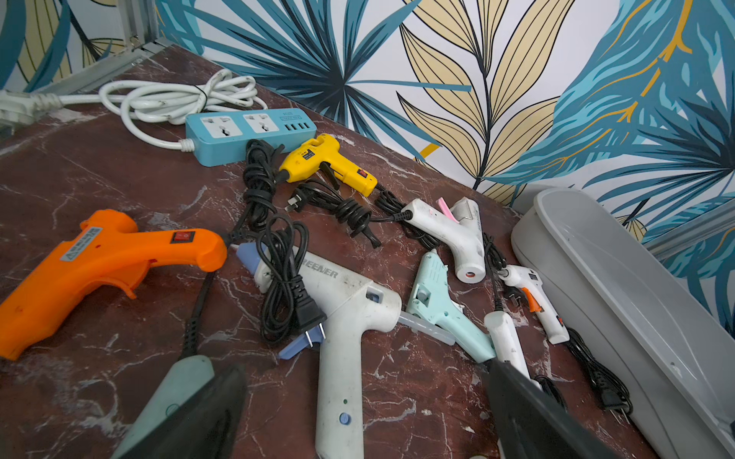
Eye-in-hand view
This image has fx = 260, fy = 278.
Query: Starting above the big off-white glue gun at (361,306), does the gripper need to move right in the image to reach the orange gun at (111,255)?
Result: No.
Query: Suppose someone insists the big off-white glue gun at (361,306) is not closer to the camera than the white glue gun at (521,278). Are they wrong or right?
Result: Wrong.
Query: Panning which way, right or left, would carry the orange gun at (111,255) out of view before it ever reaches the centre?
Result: Right.
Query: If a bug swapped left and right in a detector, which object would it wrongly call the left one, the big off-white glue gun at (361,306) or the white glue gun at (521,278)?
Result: The white glue gun.
